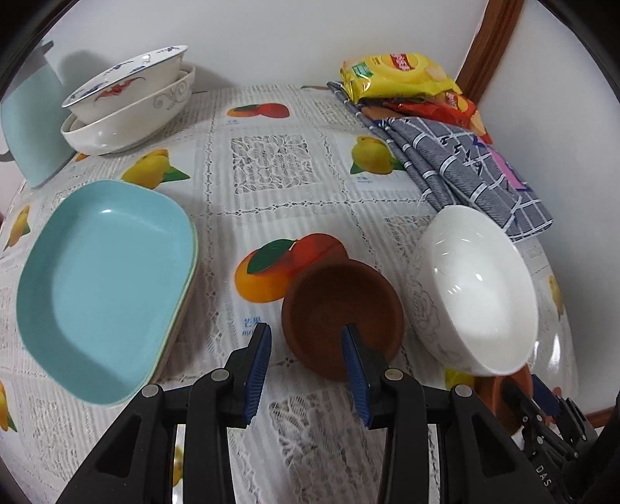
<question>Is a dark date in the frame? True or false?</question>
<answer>false</answer>
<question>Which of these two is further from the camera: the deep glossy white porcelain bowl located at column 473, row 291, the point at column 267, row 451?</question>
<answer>deep glossy white porcelain bowl located at column 473, row 291</answer>
